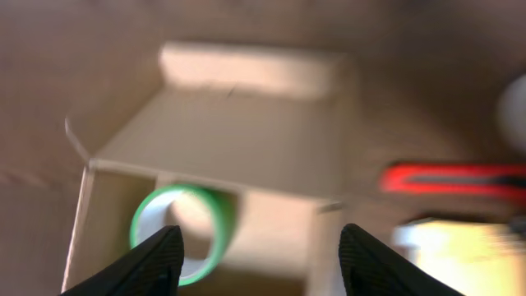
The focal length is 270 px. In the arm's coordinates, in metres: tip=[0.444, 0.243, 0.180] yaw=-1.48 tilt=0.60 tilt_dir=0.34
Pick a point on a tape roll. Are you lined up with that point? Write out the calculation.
Tape roll: at (149, 221)
Where the gripper would land, going straight down: (292, 206)
Offset right in the image ≈ -0.137 m
Offset up in the image ≈ -0.015 m
Image right, in the arm's axes = (cos(yaw), sin(yaw)) = (cos(-1.48), sin(-1.48)) = (0.091, -0.996)
Image up, in the arm's axes = (-sin(yaw), cos(yaw)) = (0.996, 0.091)
Move = offset right × image right + offset up × image up = -0.137 × (0.091, -0.996) + (-0.015) × (0.996, 0.091) = (-0.027, 0.135) m
Goal = tip + move = (0.444, 0.243) + (-0.027, 0.135) = (0.417, 0.378) m
Length of the move = √((-0.027)² + 0.135²) = 0.138 m
Lined up (within 0.02 m)? 0.138 ≥ 0.02, so no
